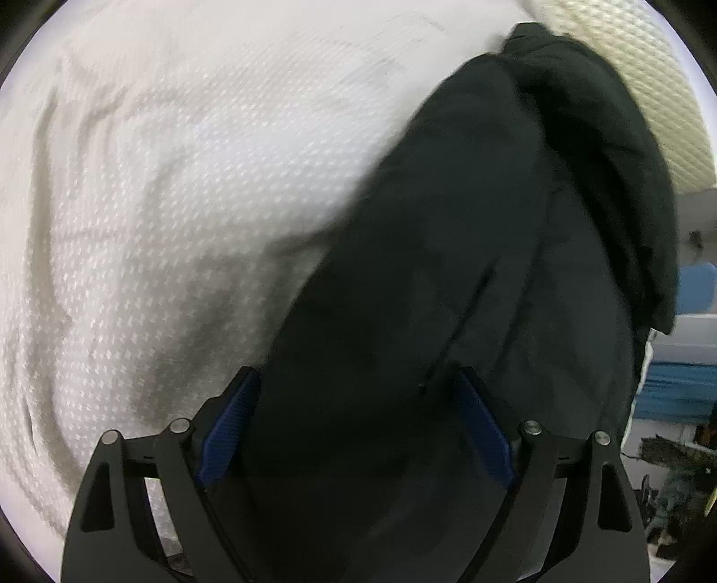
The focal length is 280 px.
Would you say pixel column 452, row 247 lies more than 5cm from where the camera is? Reply YES or NO.
YES
Of pixel column 522, row 504 and pixel column 373, row 243, which is a longer way from the camera? Reply in plain English.
Looking at pixel column 522, row 504 and pixel column 373, row 243, the one further back is pixel column 373, row 243.
From this vantage point, how far off is pixel column 144, row 339? Reply in plain English.
Relative to the camera, pixel column 144, row 339 sits at a depth of 9.4cm.
At what distance from the camera does pixel column 349, row 394 appear? Reply in plain English.
In camera coordinates, pixel column 349, row 394 has a depth of 9.9cm.
What's the range from the camera to pixel column 460, row 263? Reply in plain English.
The distance from the camera to pixel column 460, row 263 comes out to 11.4cm.
At what distance from the camera does pixel column 517, row 431 appear? Reply in plain English.
In this image, the depth of pixel column 517, row 431 is roughly 6.7cm.
